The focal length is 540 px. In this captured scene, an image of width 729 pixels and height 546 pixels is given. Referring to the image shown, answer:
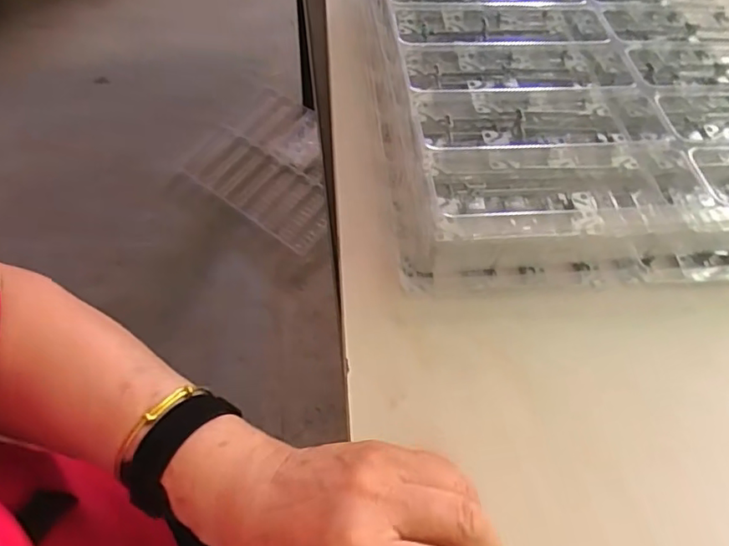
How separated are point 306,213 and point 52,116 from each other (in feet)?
2.528

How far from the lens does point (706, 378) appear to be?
36.6 cm

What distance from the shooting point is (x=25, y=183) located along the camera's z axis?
1.336 meters

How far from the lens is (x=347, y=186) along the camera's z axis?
1.447 feet

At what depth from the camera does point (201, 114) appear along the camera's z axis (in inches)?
58.24

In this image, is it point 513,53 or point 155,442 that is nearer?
point 155,442

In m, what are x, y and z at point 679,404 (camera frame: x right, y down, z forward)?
(0.203, 0.082, 0.357)

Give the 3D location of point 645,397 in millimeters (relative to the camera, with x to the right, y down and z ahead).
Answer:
(181, 78, 357)

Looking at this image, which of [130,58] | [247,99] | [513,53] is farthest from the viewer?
[130,58]

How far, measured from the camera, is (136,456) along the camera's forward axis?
31.5 centimetres

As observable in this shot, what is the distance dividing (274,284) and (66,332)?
0.867 meters

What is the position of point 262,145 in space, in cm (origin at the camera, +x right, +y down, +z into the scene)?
(-26.5, -33.7, 138.5)

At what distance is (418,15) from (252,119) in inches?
42.33

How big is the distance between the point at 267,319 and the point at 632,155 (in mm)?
940

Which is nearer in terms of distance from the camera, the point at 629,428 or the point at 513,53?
the point at 629,428

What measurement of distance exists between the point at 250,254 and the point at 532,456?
97.9cm

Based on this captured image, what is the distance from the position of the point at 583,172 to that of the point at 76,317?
0.342 meters

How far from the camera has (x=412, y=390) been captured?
35.4 cm

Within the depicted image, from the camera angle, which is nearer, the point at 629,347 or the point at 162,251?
the point at 629,347

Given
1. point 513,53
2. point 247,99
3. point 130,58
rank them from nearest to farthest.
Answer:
point 513,53 → point 247,99 → point 130,58

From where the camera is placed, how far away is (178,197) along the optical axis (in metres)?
1.322

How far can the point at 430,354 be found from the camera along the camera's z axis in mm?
363

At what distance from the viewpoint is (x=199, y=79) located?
1.586 meters
